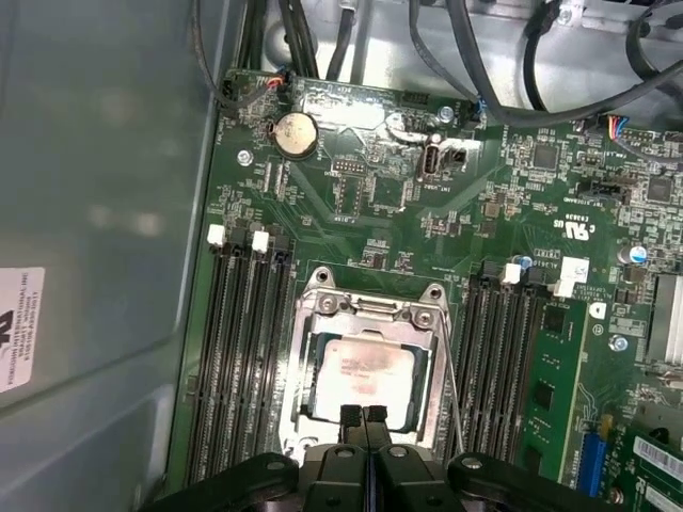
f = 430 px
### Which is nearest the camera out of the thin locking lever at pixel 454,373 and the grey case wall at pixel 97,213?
the grey case wall

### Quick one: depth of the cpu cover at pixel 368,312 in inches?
7.9 inches

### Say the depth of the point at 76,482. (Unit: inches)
5.5 inches

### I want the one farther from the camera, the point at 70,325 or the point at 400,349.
the point at 400,349

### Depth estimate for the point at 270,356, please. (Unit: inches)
8.1 inches

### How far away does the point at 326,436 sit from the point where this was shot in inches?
7.9 inches

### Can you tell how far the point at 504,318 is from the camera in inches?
8.0 inches

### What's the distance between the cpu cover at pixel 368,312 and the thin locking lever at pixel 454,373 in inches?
2.0 inches

